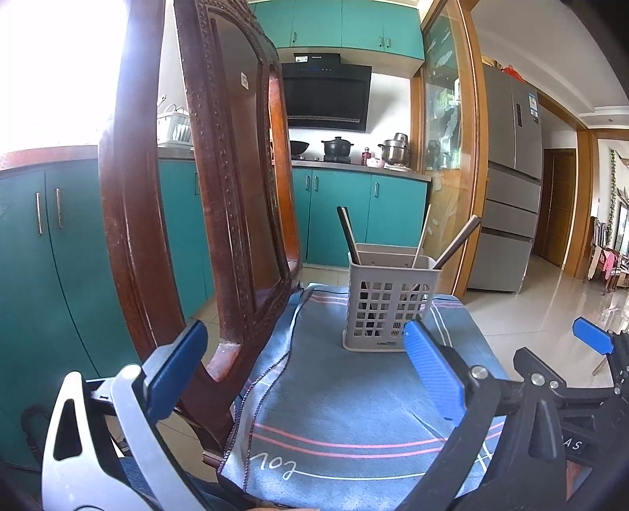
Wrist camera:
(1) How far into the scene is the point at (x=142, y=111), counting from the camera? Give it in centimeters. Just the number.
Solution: 10.8
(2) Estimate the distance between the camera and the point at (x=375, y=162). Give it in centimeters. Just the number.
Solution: 161.9
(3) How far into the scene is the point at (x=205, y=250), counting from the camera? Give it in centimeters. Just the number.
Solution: 110.6
